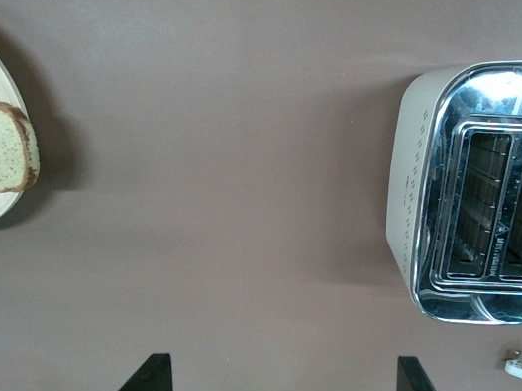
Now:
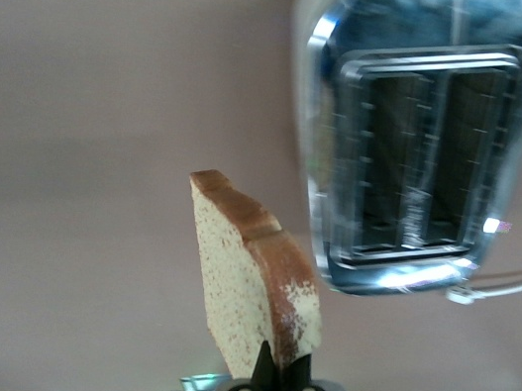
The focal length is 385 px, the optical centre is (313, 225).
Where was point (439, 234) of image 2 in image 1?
[516, 272]
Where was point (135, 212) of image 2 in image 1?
[237, 245]
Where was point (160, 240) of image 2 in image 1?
[251, 274]
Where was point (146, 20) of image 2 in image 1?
[287, 96]
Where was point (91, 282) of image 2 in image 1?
[180, 307]
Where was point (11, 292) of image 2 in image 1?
[111, 306]
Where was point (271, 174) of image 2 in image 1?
[358, 226]
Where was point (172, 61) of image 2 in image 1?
[299, 127]
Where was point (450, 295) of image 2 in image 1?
[509, 367]
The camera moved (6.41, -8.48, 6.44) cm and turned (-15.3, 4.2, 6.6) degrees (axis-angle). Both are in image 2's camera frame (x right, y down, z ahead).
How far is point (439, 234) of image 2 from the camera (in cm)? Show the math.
Match in image 1: (516, 272)
Lens distortion: small
With the camera's turn undone = (516, 272) rotated by (15.3, -4.2, -6.6) degrees = (481, 147)
Shift in y = 147 - 234 = -87 px
Pixels from centre = 147 - 225 = -78 px
Depth = (focal length * move down - pixels from centre * move ahead) / shift = (385 * (-8.48) - (-78) * 6.44) / (-87) = (-3264.8 - (-502.32)) / (-87) = -2762.48 / (-87) = 31.8 cm
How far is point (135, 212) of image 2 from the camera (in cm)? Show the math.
Match in image 1: (237, 245)
Lens distortion: small
With the camera's turn undone = (237, 245) rotated by (15.3, -4.2, -6.6) degrees = (202, 151)
Shift in x = 202 - 135 = 67 px
Pixels from centre = 202 - 313 = -111 px
Depth = (focal length * move right - pixels from centre * move ahead) / shift = (385 * 6.41 - (-111) * 6.44) / 67 = (2467.85 - (-714.84)) / 67 = 3182.69 / 67 = 47.5 cm
